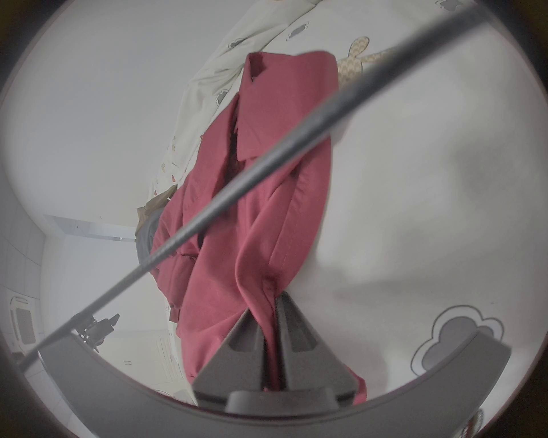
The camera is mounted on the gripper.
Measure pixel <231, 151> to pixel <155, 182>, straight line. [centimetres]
about 116.0 cm
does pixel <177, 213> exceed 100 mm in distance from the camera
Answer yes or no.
yes
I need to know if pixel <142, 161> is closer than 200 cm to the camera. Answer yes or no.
yes
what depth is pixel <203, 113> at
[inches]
about 13.3 in
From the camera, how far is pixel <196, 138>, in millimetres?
about 401 mm
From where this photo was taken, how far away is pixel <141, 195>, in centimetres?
about 118.4 cm
